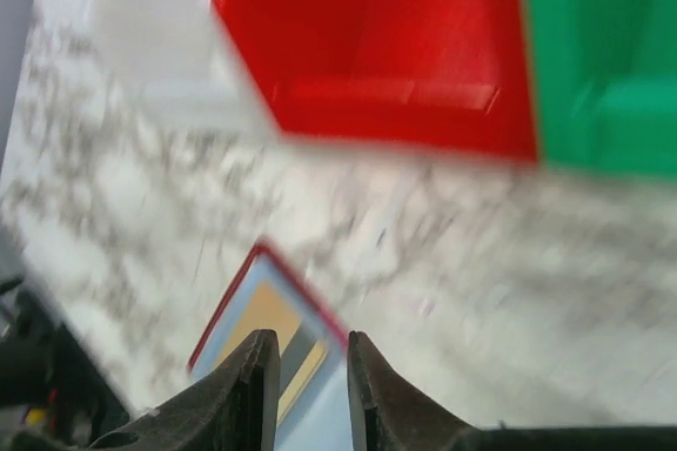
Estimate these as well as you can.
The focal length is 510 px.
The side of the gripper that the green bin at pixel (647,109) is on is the right.
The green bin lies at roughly 5.0 in from the camera.
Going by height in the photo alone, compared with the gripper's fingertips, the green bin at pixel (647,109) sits higher.
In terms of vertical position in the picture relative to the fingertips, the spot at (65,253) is further up.
